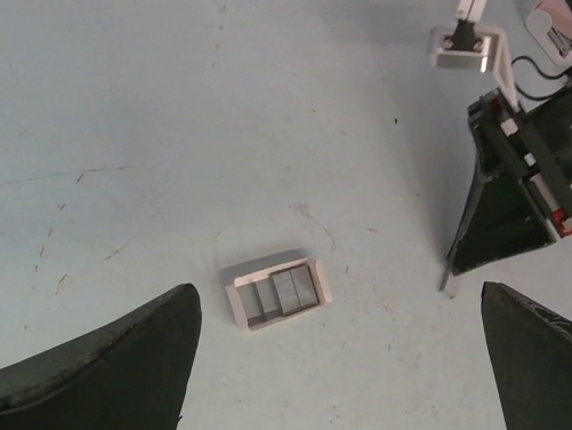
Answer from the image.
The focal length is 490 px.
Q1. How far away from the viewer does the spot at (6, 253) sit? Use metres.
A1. 0.276 metres

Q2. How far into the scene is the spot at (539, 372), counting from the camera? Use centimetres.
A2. 9.8 centimetres

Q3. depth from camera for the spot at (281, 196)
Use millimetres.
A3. 338 millimetres

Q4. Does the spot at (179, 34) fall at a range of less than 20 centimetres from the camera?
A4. nope

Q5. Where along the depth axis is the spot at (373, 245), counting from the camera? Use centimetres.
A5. 35.4 centimetres

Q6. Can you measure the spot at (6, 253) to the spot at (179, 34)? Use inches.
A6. 6.8 inches

